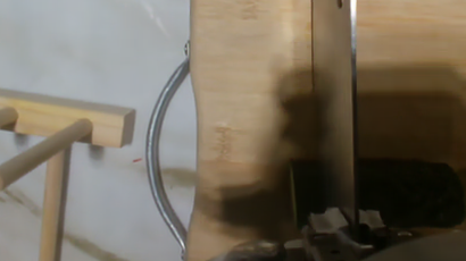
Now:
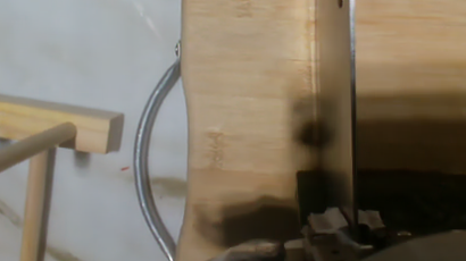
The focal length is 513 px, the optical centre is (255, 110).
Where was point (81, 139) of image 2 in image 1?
[97, 134]
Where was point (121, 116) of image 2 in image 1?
[133, 112]
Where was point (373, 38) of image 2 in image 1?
[369, 38]
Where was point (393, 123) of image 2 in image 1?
[388, 117]
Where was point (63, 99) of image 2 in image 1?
[77, 96]
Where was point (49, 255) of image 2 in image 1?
[67, 242]
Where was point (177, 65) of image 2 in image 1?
[186, 64]
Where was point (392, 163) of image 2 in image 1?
[387, 154]
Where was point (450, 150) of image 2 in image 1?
[440, 141]
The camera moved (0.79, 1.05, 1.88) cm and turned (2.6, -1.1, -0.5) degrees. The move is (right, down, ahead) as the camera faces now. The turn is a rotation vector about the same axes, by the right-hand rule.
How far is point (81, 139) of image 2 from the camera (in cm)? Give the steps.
Match in image 1: (97, 134)
Lens distortion: small
With the camera's turn undone = (97, 134) rotated by (-2.6, 1.1, 0.5) degrees = (107, 156)
Parallax in x = 107 - 81 = 26 px
Pixels from centre = 107 - 255 = -148 px
Depth = (focal length · move right - pixels from centre · move ahead) / parallax = (513 · 0.79 - (-148) · 1.88) / 26 = (405.27 - (-278.24)) / 26 = 683.51 / 26 = 26.3 cm
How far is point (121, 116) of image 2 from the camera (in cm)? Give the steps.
Match in image 1: (133, 112)
Lens distortion: small
With the camera's turn undone = (133, 112) rotated by (-2.6, 1.1, 0.5) degrees = (143, 134)
Parallax in x = 143 - 121 = 22 px
Pixels from centre = 143 - 255 = -112 px
Depth = (focal length · move right - pixels from centre · move ahead) / parallax = (513 · 0.79 - (-112) · 1.88) / 22 = (405.27 - (-210.56)) / 22 = 615.83 / 22 = 28.0 cm
